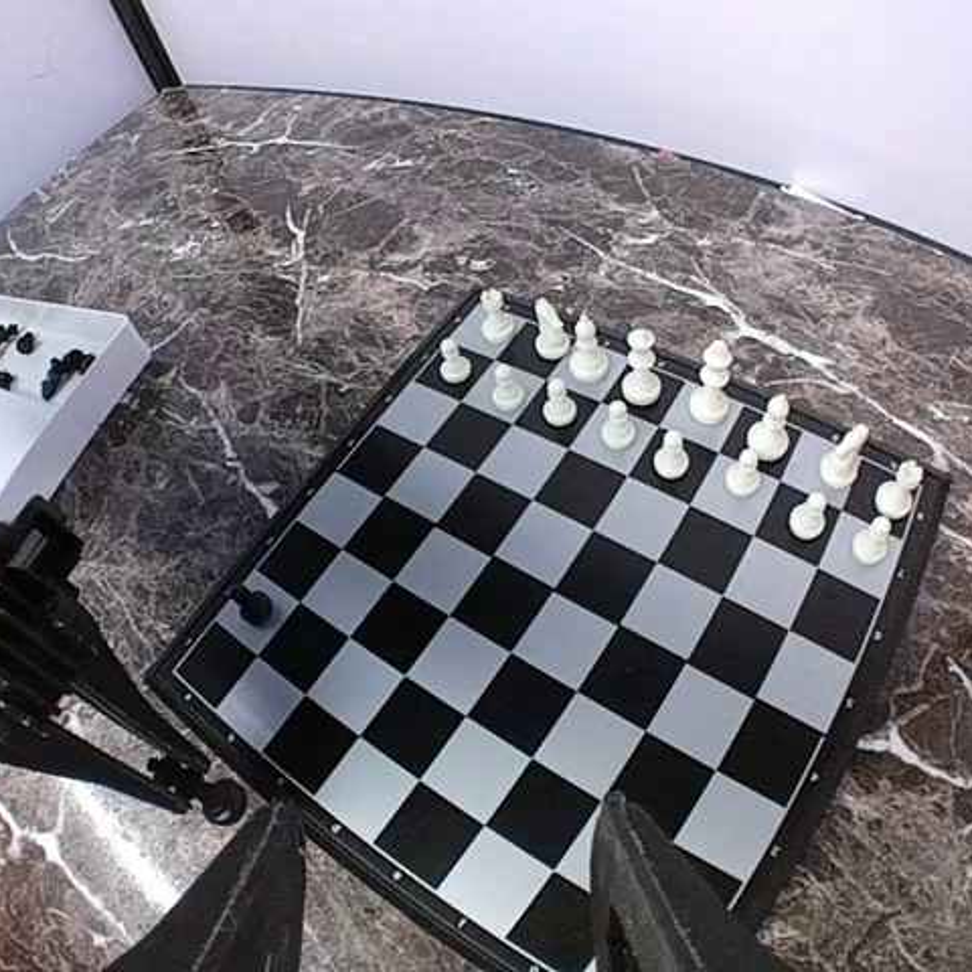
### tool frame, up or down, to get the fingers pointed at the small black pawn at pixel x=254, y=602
In gripper coordinates, the vertical direction toward the small black pawn at pixel x=254, y=602 is down.

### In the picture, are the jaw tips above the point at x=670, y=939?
Yes.

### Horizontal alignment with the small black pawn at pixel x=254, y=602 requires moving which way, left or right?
I'd say left.

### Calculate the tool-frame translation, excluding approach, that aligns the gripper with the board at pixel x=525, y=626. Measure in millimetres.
To center the board at pixel x=525, y=626 on the tool axis, the gripper moves 32 millimetres to the right and 85 millimetres down.

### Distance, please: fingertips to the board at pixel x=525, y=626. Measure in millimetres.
The fingertips are 189 millimetres from the board at pixel x=525, y=626.

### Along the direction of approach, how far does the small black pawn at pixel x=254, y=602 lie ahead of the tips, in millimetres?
190 millimetres along the approach axis.

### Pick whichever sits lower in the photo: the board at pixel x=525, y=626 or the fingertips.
The fingertips are lower in the photo.

